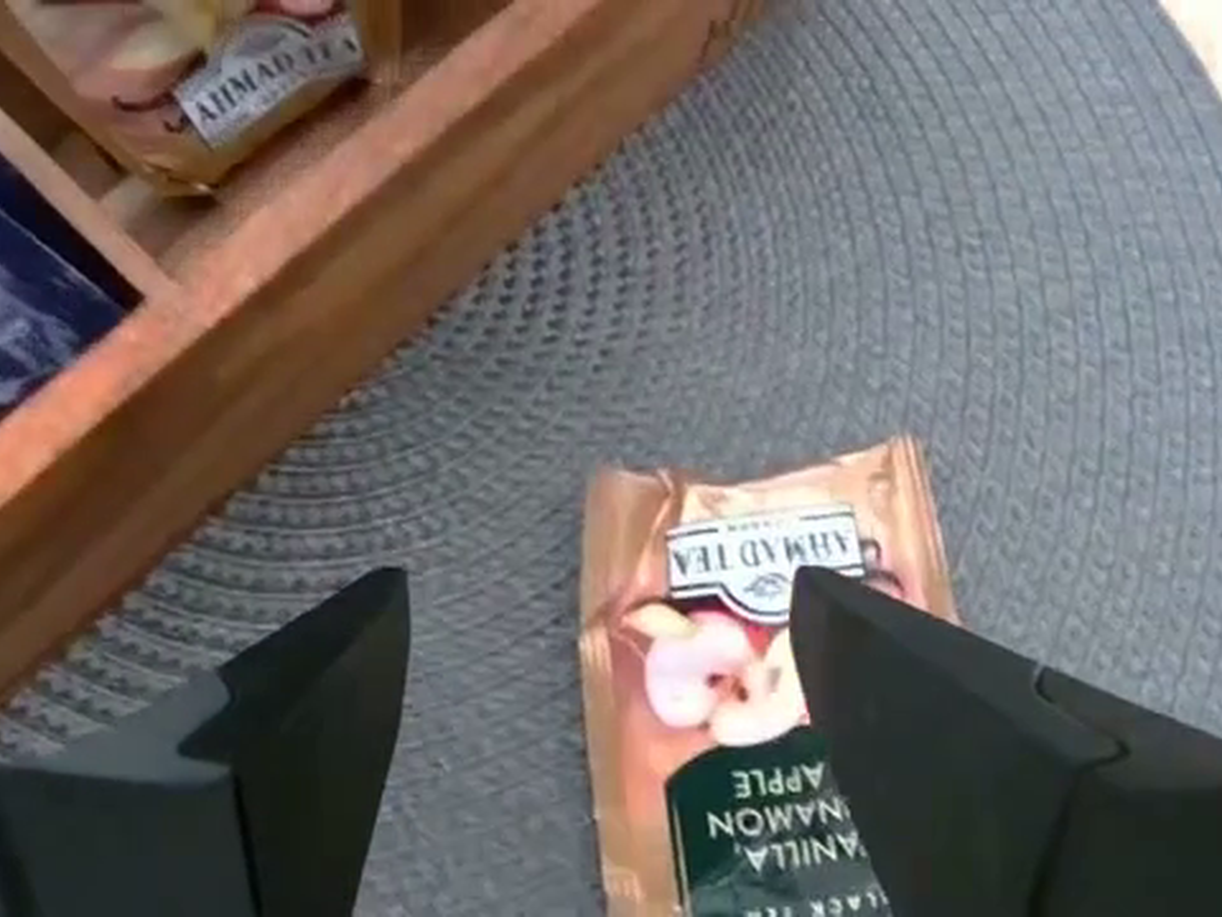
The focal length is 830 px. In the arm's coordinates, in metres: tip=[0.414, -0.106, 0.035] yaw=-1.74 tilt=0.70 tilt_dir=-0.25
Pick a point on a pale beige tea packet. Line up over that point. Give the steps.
Pale beige tea packet: at (759, 668)
Going straight down, the gripper lands at: (581, 641)
Gap right in the picture ≈ 0.029 m
Gap up in the picture ≈ -0.004 m
Picture right, in the arm's axes = (cos(yaw), sin(yaw)) = (cos(-1.74), sin(-1.74)) = (-0.168, -0.986)
Picture up, in the arm's axes = (-sin(yaw), cos(yaw)) = (0.986, -0.168)
Move = gap right × picture right + gap up × picture up = 0.029 × (-0.168, -0.986) + (-0.004) × (0.986, -0.168) = (-0.009, -0.028) m
Target = tip + move = (0.414, -0.106) + (-0.009, -0.028) = (0.405, -0.134) m
Length of the move = √((-0.009)² + (-0.028)²) = 0.029 m
Lined up already (within 0.02 m)? 0.029 ≥ 0.02, so no
